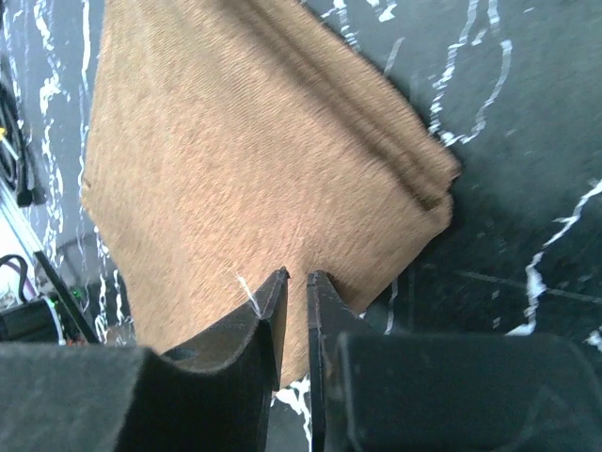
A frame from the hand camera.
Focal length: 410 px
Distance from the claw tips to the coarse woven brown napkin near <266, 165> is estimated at 5.0 cm.
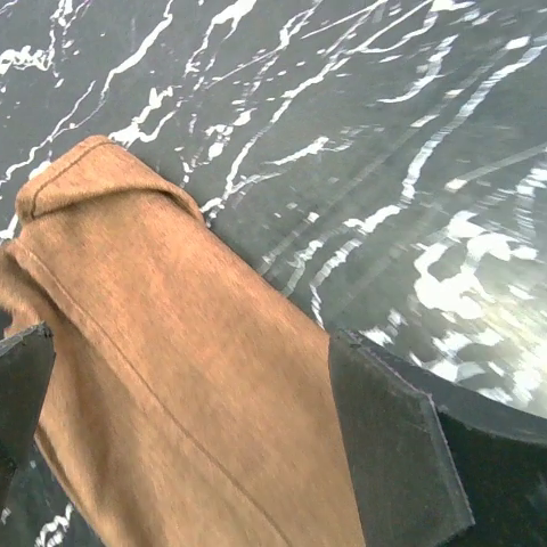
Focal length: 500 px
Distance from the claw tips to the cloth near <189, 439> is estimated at 10.4 cm.
